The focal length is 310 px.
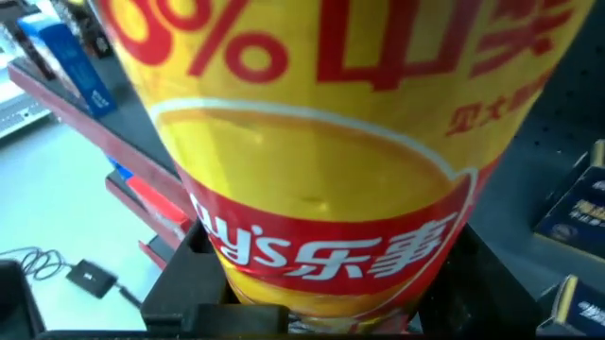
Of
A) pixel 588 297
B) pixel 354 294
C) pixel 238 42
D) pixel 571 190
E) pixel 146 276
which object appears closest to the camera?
pixel 238 42

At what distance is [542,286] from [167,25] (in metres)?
0.393

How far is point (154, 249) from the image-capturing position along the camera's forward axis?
126.2cm

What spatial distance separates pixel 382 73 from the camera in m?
0.034

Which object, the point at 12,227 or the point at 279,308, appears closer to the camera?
the point at 279,308

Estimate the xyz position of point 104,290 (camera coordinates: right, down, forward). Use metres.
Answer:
(-0.824, 0.498, 1.266)

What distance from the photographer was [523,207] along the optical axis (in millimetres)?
365

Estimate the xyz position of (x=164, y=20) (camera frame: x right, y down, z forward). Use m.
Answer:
(-0.016, -0.017, 0.034)

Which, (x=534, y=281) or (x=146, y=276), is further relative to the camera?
(x=146, y=276)

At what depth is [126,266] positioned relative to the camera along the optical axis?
132.6cm

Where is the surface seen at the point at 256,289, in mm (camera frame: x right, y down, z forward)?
(-10, 26, 67)

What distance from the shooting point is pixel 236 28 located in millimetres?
32

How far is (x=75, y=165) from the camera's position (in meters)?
1.782

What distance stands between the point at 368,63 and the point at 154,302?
0.072 meters

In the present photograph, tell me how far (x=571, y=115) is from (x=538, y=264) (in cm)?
16.7

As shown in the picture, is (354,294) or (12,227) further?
(12,227)

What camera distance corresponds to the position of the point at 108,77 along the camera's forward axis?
571 mm

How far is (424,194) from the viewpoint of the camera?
4.7 cm

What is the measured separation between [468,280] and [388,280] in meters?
0.029

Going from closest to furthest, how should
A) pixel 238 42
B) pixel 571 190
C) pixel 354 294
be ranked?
1. pixel 238 42
2. pixel 354 294
3. pixel 571 190

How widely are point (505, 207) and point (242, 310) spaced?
1.299ft

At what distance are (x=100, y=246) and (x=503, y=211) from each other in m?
1.596

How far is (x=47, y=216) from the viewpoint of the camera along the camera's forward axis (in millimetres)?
1569
